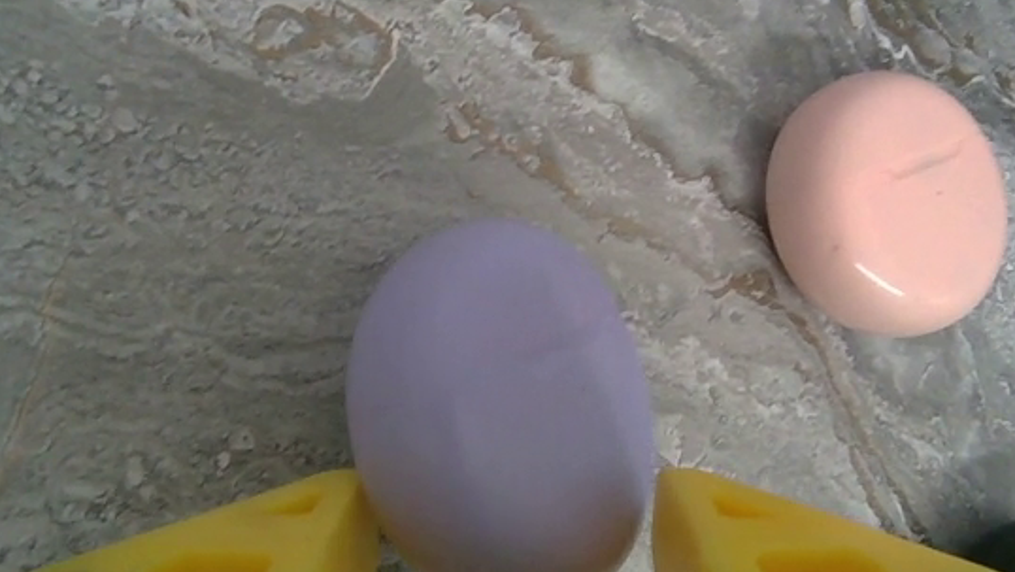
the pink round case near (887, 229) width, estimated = 2 in
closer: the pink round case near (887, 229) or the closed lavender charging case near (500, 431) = the closed lavender charging case
